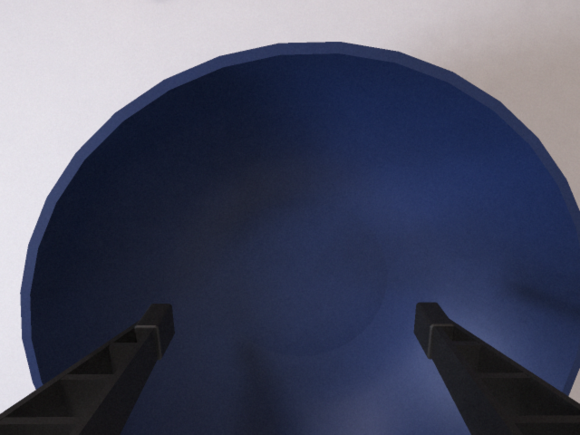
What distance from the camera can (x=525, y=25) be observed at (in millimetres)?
156

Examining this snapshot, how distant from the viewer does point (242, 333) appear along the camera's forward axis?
18.4 cm

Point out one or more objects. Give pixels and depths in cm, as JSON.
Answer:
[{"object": "bowl", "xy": [306, 244], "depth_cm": 17.3}]

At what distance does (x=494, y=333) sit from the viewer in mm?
158

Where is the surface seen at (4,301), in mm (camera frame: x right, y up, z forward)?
(-134, -39, 179)

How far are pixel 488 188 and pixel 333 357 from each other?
0.107m

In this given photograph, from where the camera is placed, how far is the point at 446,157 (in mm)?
139

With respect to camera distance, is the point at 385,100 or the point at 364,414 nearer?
the point at 385,100

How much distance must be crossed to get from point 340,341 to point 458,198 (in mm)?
88

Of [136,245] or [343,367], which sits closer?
[136,245]

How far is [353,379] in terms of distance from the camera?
0.614ft

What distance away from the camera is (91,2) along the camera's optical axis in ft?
0.485

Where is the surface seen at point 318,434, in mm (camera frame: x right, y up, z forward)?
(13, -102, 180)

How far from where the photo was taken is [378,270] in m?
0.178

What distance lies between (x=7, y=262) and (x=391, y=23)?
0.197 m

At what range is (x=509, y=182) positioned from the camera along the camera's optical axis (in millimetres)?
130

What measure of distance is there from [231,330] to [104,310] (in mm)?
58

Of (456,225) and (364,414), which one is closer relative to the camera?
(456,225)
